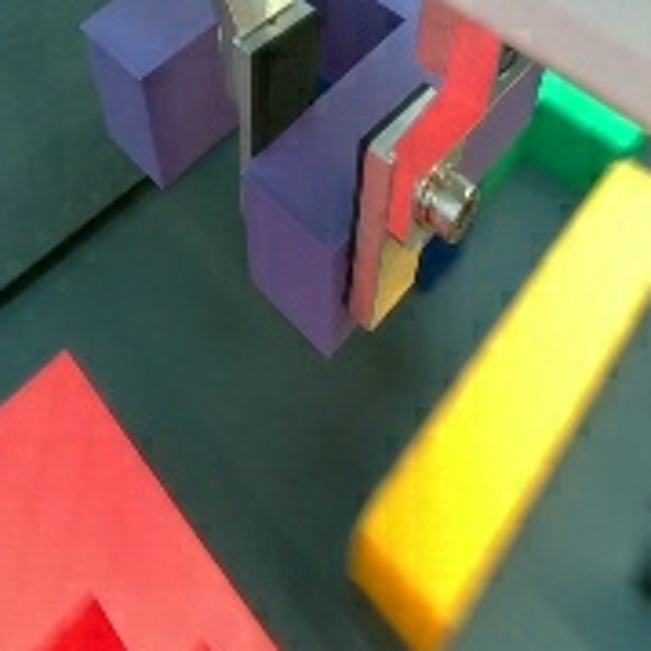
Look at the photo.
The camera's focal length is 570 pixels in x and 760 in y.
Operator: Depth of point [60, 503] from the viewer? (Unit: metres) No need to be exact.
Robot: 0.17
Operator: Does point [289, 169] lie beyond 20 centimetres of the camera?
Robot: no
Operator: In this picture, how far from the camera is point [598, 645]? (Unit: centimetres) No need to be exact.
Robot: 21
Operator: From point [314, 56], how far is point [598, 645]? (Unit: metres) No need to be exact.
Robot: 0.18
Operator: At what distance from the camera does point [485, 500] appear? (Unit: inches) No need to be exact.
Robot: 8
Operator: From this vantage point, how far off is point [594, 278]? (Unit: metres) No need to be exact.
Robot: 0.25
